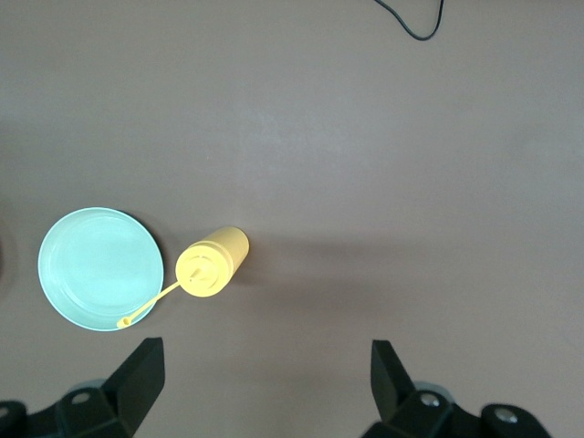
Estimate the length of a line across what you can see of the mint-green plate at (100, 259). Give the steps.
True size ≈ 19.3 cm
Opposite edges: (53, 306), (141, 226)
Size in pixels = √((141 - 53)² + (306 - 226)²) = 119 px
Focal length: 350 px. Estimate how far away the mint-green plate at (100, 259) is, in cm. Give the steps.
Depth = focal length · true size / size in pixels = 350 · 19.3 / 119 = 56.8 cm
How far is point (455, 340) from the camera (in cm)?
57.7
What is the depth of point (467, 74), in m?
0.53
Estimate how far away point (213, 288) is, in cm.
40.2
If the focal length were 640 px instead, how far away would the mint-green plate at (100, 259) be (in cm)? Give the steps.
Depth = focal length · true size / size in pixels = 640 · 19.3 / 119 = 103.8 cm
